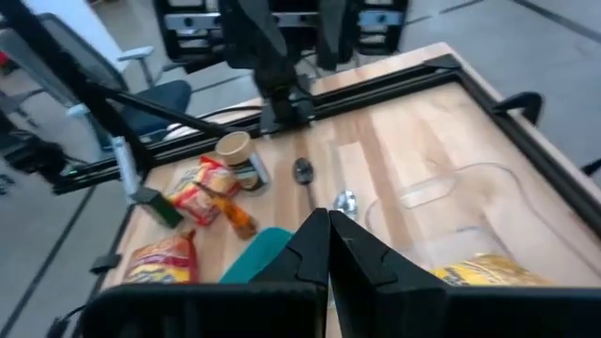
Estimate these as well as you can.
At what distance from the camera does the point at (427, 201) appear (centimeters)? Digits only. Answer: 45.6
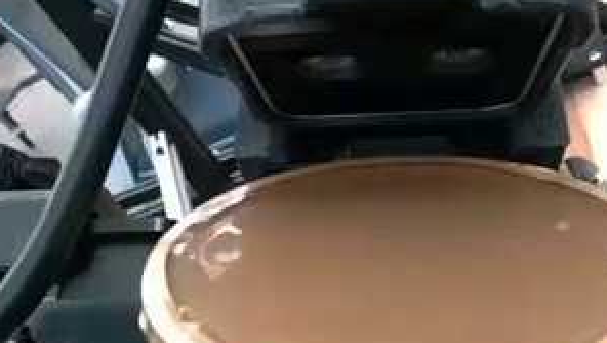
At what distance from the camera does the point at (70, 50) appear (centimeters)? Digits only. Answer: 170.6
